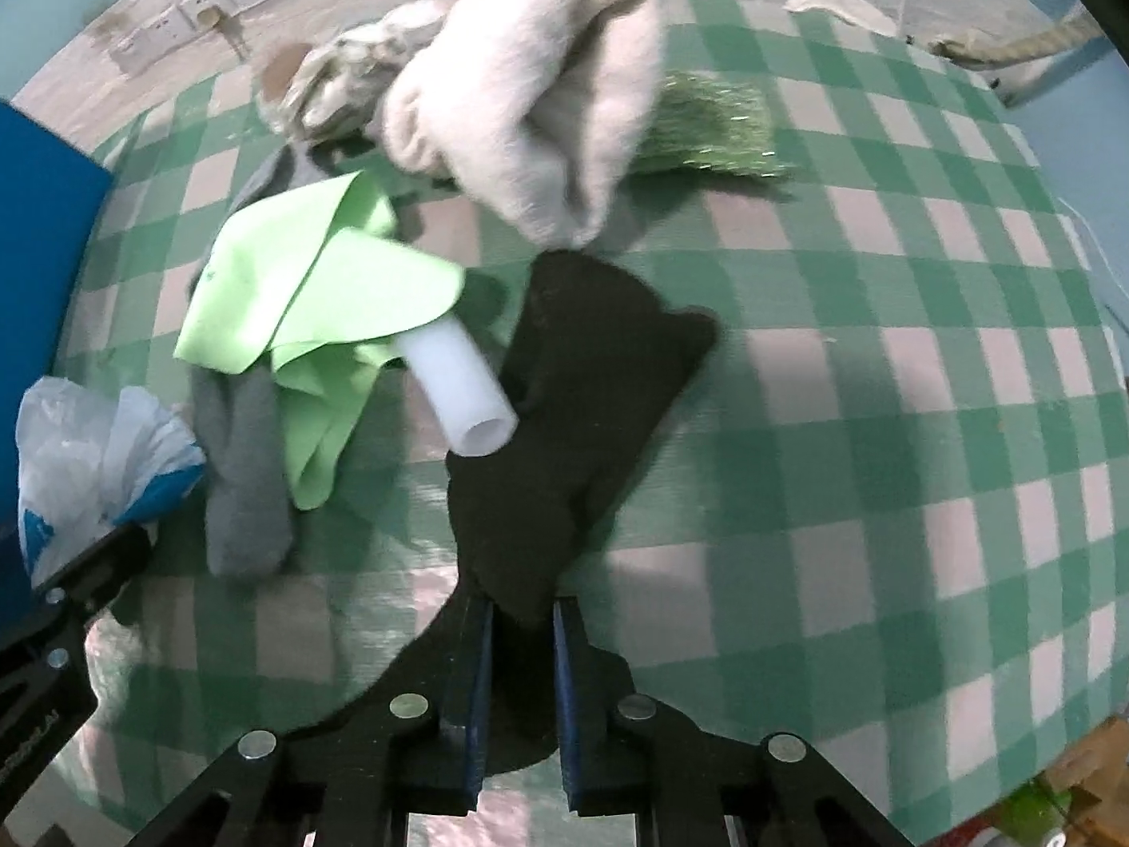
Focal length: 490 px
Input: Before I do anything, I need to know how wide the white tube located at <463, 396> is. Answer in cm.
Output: 2.0 cm
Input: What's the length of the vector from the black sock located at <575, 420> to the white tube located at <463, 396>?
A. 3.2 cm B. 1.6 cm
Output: A. 3.2 cm
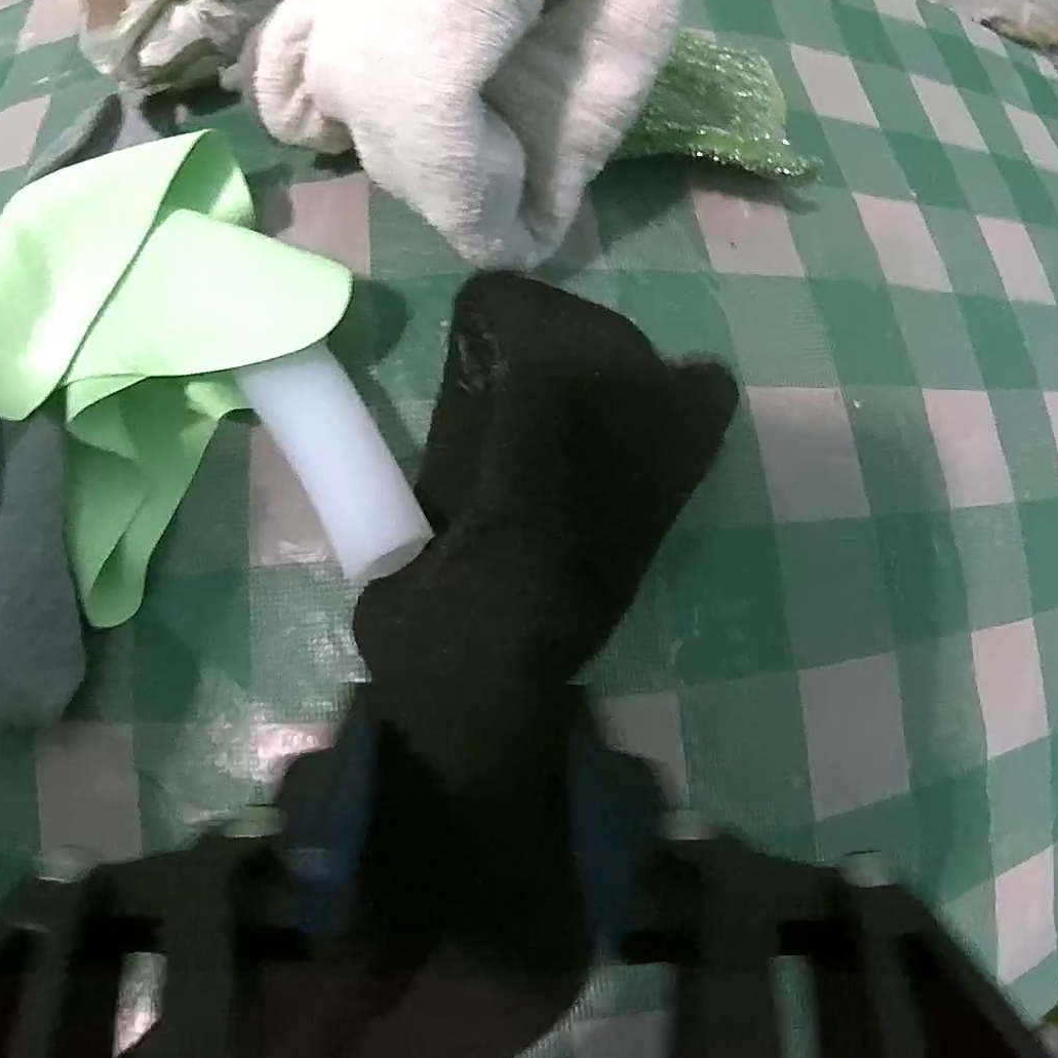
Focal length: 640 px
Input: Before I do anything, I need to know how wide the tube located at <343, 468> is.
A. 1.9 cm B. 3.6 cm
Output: A. 1.9 cm
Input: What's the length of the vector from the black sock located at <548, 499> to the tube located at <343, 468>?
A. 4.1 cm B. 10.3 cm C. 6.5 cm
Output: A. 4.1 cm
